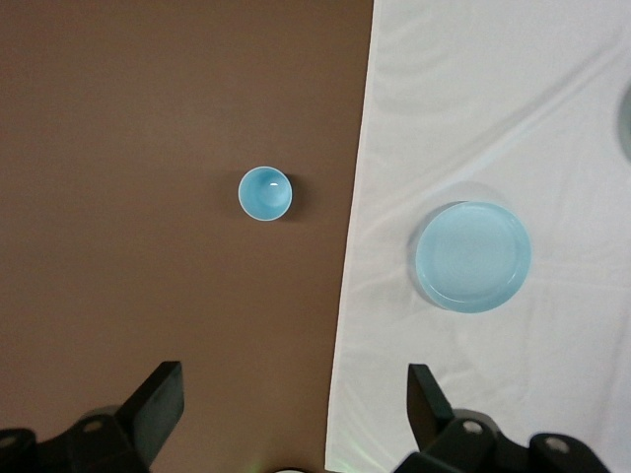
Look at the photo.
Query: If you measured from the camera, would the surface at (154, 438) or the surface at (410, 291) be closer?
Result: Pretty sure it's the surface at (154, 438).
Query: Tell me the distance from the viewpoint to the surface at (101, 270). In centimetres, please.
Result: Its depth is about 65.3cm.
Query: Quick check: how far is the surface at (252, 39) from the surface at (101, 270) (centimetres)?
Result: Approximately 45.7cm.
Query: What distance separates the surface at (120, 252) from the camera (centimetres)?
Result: 64.6cm.
